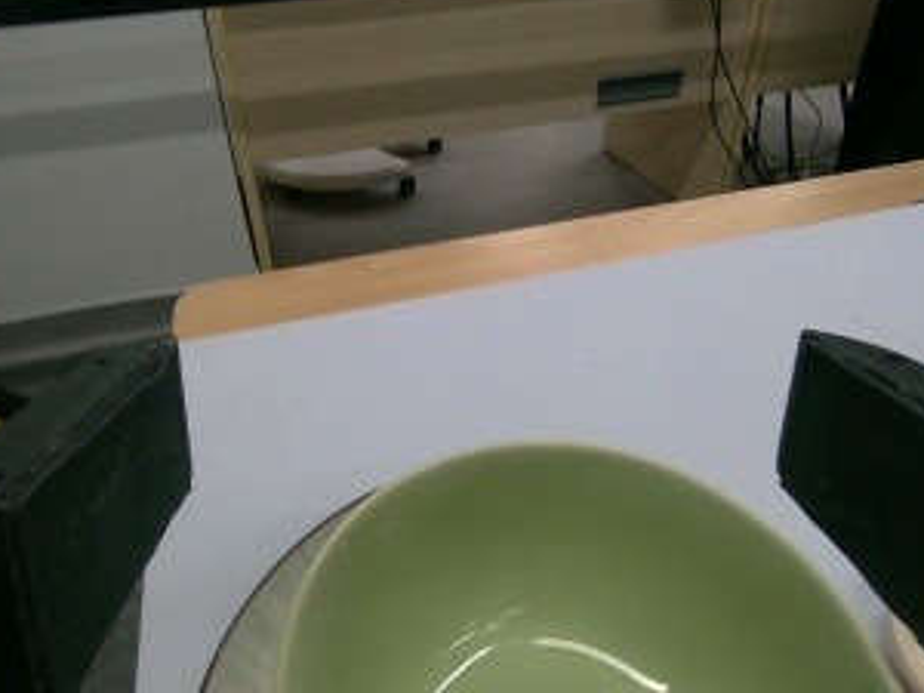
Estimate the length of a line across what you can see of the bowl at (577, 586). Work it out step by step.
True span ≈ 11.3 cm
Opposite edges: (312, 569), (811, 569)
Span in the image = 811 - 312 = 499 px
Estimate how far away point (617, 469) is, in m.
0.178
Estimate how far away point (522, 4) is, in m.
1.273
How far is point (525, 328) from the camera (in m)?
0.352
